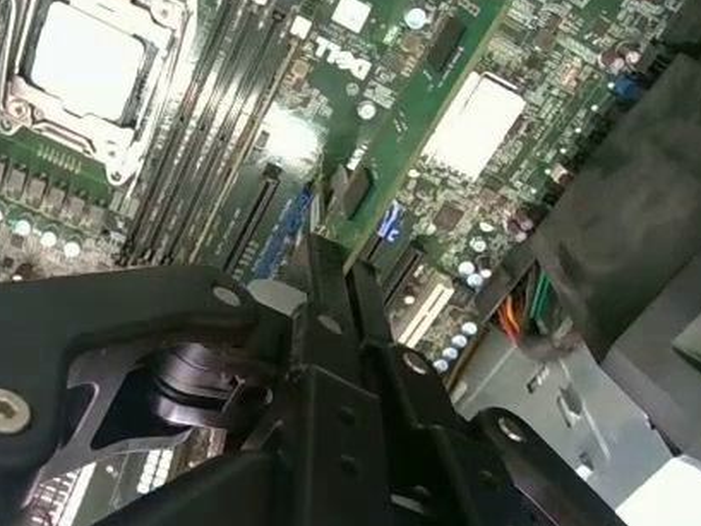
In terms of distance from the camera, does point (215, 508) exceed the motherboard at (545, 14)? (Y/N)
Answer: N
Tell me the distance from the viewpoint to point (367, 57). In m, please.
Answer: 0.307 m
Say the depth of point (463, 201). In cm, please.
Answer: 33.9 cm
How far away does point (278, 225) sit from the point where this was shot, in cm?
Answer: 34.1 cm
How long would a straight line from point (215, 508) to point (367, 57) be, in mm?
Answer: 260 mm
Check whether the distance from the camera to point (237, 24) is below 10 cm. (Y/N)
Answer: N
